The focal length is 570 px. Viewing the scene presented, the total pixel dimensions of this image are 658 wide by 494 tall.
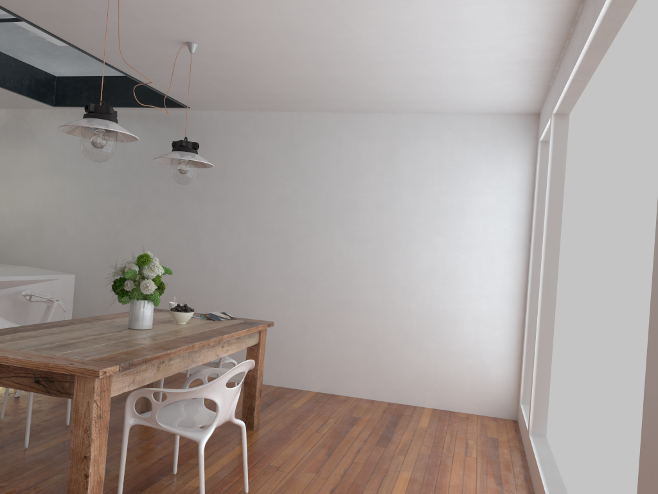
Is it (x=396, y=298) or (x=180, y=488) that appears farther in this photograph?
(x=396, y=298)

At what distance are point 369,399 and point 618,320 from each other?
8.81 feet

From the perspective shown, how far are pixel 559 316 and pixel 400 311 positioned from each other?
207 centimetres

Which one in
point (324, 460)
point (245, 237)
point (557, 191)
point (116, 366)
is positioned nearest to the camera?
point (116, 366)

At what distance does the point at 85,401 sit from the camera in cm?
222

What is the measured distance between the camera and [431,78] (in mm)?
3965

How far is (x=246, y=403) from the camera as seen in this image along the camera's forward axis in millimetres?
3902

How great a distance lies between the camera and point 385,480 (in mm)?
3185

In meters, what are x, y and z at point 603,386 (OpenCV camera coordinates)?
(2.66, 1.35, 5.52)

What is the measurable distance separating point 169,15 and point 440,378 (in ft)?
11.2

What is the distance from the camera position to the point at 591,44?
2531mm

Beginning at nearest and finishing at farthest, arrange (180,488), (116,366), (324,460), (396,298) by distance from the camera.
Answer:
(116,366)
(180,488)
(324,460)
(396,298)

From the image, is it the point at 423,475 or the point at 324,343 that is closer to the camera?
the point at 423,475

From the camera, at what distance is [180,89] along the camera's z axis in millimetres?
4731

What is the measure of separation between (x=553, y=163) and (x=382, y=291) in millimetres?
1847

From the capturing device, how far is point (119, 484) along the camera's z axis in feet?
8.63

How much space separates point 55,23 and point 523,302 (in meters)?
3.90

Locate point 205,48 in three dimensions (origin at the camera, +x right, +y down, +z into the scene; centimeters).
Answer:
(-80, -129, 370)

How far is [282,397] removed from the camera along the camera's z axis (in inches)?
189

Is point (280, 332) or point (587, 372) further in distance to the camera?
point (587, 372)

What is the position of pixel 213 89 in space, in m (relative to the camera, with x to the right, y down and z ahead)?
(-0.95, -1.29, 4.68)

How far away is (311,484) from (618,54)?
504 centimetres

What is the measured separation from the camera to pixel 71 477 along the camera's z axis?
224 centimetres
